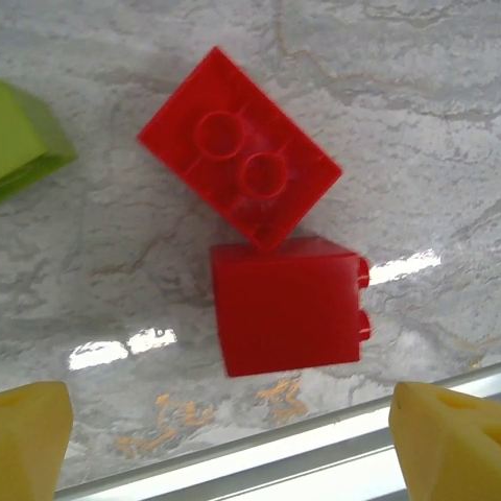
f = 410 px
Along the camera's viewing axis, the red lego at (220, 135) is 0.11 metres out.
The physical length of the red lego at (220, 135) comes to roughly 0.05 metres.
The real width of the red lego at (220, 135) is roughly 0.03 metres.
